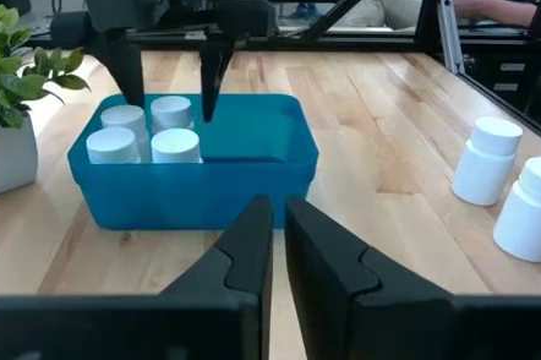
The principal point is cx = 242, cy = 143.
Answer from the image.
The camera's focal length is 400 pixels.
Input: Relative to the camera, what is the 3D location of the bottle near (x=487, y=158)? Give three values in m along the axes x forward, y left, z up.
Output: (0.335, -0.210, -0.013)
